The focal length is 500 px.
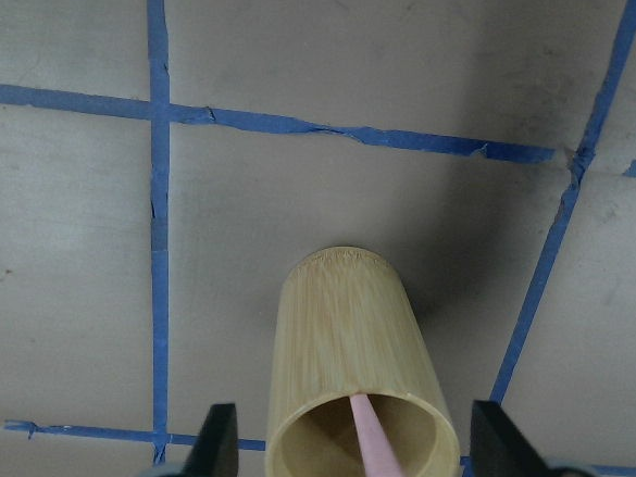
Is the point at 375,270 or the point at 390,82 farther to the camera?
the point at 375,270

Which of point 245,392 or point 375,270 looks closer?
point 375,270

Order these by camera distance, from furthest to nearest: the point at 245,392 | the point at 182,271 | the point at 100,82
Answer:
the point at 245,392, the point at 182,271, the point at 100,82

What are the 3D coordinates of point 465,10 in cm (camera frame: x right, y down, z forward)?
(7.4, -11.4, 25.0)

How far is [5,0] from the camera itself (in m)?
0.245

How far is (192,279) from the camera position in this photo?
313mm

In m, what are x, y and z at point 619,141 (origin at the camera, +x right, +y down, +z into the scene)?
(0.168, -0.054, 0.279)

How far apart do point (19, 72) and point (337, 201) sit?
0.594 feet

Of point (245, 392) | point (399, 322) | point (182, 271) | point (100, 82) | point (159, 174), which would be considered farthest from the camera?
point (245, 392)

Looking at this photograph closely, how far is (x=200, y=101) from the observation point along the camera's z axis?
0.267 m

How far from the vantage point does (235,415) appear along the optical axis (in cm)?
14.7

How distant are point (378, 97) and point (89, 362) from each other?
0.836ft

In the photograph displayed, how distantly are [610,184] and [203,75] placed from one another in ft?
0.775

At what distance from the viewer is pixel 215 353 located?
0.337m

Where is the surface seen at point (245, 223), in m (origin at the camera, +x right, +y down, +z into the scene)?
(-0.043, -0.009, 0.297)

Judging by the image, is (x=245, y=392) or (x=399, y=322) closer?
(x=399, y=322)

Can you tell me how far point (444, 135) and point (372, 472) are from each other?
0.207m

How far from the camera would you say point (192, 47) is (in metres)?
0.255

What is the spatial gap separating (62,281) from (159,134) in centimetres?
11.7

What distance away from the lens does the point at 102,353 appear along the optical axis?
335mm

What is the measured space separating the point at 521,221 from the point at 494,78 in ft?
0.283

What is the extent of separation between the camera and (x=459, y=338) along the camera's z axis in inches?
13.15

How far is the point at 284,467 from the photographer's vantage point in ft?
0.719
